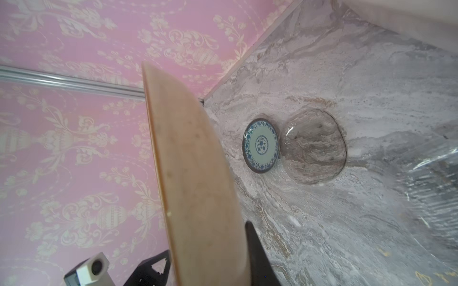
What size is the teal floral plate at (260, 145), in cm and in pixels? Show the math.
Actual size ≈ 15.0 cm
Edge pixels: (260, 118), (260, 172)
Size in pixels = 172 − 118 = 54 px
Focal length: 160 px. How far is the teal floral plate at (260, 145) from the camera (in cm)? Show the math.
Depth = focal length × actual size ÷ size in pixels = 160 × 15.0 ÷ 54 = 44.4 cm
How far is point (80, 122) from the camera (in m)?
0.619
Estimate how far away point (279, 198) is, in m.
0.425
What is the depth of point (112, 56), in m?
0.539
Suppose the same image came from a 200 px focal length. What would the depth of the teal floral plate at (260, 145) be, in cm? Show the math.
Depth = focal length × actual size ÷ size in pixels = 200 × 15.0 ÷ 54 = 55.6 cm
